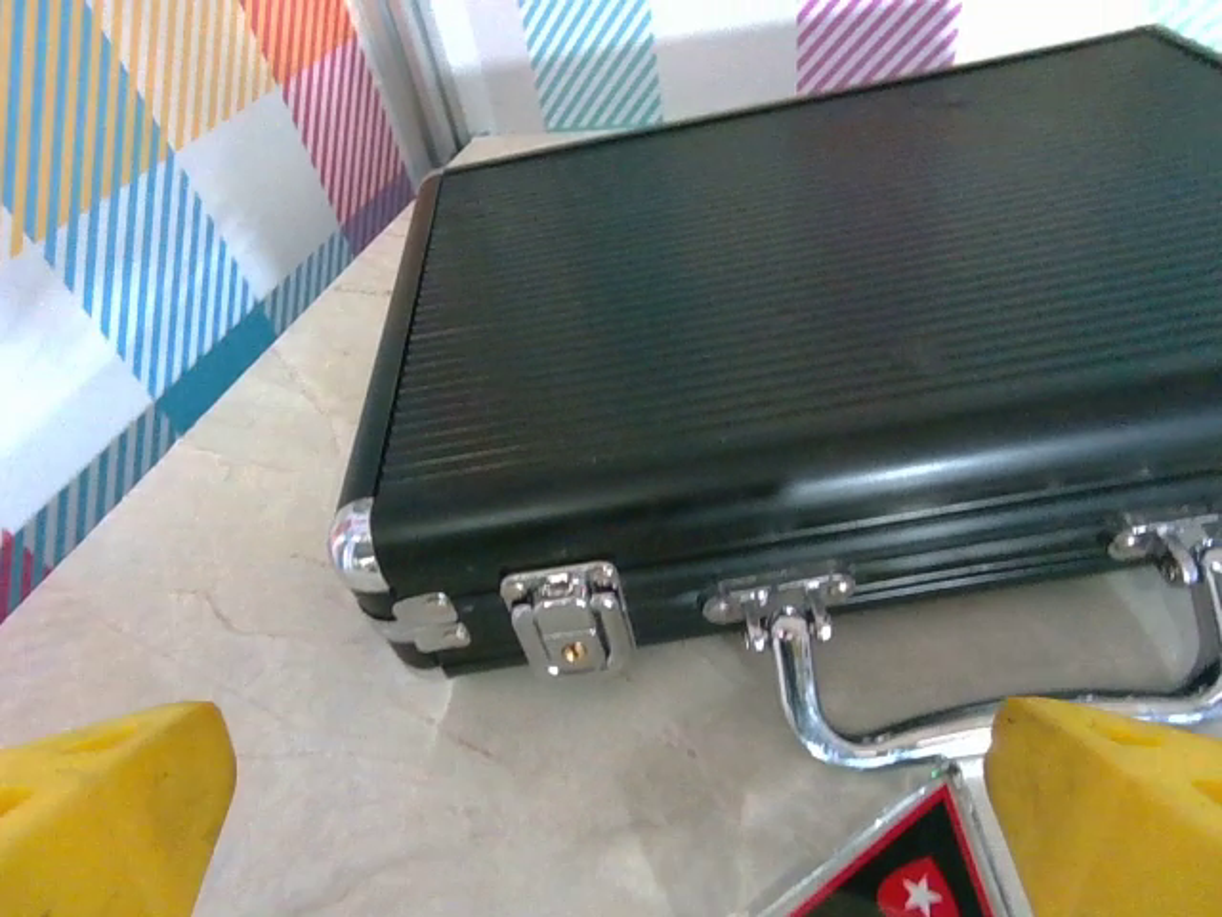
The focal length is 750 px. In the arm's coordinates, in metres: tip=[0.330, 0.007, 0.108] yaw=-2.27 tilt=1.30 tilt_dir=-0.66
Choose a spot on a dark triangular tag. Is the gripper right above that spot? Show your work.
Dark triangular tag: pixel (919, 864)
Spot straight below the gripper: (633, 835)
Gap right in the image ≈ 0.052 m
Gap up in the image ≈ 0.013 m (measured parallel to the ground, though from here the point appears below the landing spot)
Image right, in the arm's axes = (cos(yaw), sin(yaw)) = (cos(-2.27), sin(-2.27)) = (-0.644, -0.765)
Image up, in the arm's axes = (-sin(yaw), cos(yaw)) = (0.765, -0.644)
Move = gap right × image right + gap up × image up = 0.052 × (-0.644, -0.765) + 0.013 × (0.765, -0.644) = (-0.024, -0.048) m
Target = tip + move = (0.330, 0.007) + (-0.024, -0.048) = (0.306, -0.041) m
Distance to move = √((-0.024)² + (-0.048)²) = 0.054 m
Lined up (within 0.02 m)? 0.054 ≥ 0.02, so no
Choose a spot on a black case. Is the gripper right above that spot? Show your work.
Black case: pixel (892, 329)
Spot straight below the gripper: (633, 835)
Gap right in the image ≈ 0.069 m
Gap up in the image ≈ 0.112 m
Image right, in the arm's axes = (cos(yaw), sin(yaw)) = (cos(-2.27), sin(-2.27)) = (-0.644, -0.765)
Image up, in the arm's axes = (-sin(yaw), cos(yaw)) = (0.765, -0.644)
Move = gap right × image right + gap up × image up = 0.069 × (-0.644, -0.765) + 0.112 × (0.765, -0.644) = (0.041, -0.125) m
Target = tip + move = (0.330, 0.007) + (0.041, -0.125) = (0.371, -0.118) m
Distance to move = √(0.041² + (-0.125)²) = 0.132 m
Lined up (within 0.02 m)? 0.132 ≥ 0.02, so no
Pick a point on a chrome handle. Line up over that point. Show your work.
Chrome handle: pixel (1186, 553)
Spot straight below the gripper: (633, 835)
Gap right in the image ≈ 0.123 m
Gap up in the image ≈ 0.063 m
Image right, in the arm's axes = (cos(yaw), sin(yaw)) = (cos(-2.27), sin(-2.27)) = (-0.644, -0.765)
Image up, in the arm's axes = (-sin(yaw), cos(yaw)) = (0.765, -0.644)
Move = gap right × image right + gap up × image up = 0.123 × (-0.644, -0.765) + 0.063 × (0.765, -0.644) = (-0.031, -0.135) m
Target = tip + move = (0.330, 0.007) + (-0.031, -0.135) = (0.299, -0.128) m
Distance to move = √((-0.031)² + (-0.135)²) = 0.139 m
Lined up before the move (within 0.02 m)? 0.139 ≥ 0.02, so no
